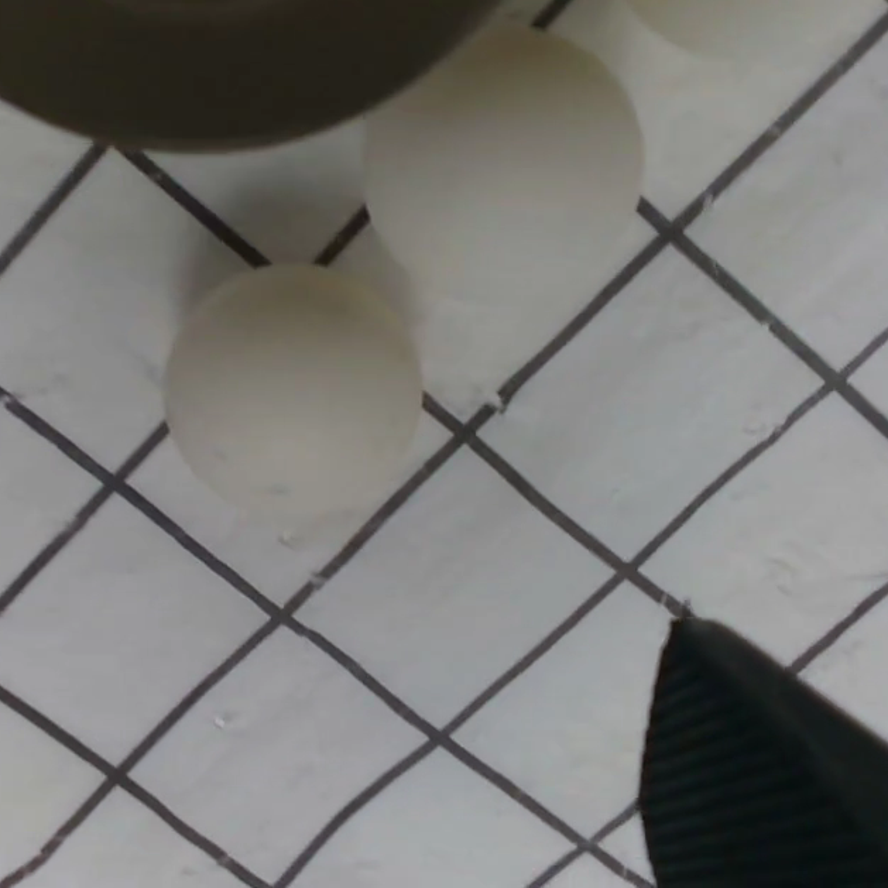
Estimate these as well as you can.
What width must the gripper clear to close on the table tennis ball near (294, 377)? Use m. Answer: Roughly 0.040 meters.
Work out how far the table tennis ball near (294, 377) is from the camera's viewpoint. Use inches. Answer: Close to 7.6 inches.
